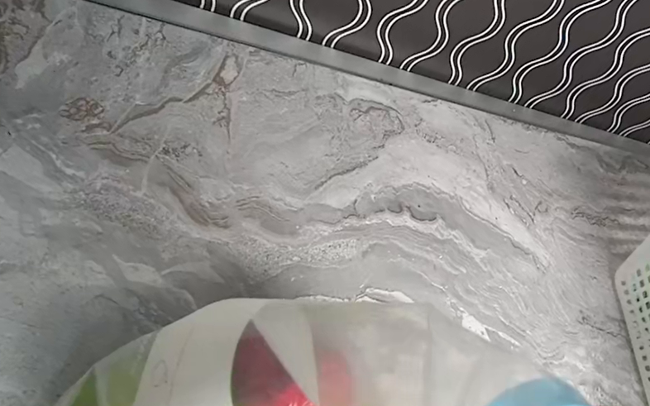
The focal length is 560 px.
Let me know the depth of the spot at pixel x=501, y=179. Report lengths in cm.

Approx. 53.5 cm

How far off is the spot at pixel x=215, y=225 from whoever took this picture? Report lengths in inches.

Approx. 16.6 in

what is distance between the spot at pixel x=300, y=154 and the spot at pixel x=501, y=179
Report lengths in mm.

Approx. 205 mm

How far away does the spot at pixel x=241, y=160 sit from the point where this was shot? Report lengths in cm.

Approx. 44.9 cm

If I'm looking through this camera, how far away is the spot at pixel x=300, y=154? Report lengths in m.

Approx. 0.468 m

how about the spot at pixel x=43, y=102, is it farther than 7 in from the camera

Yes

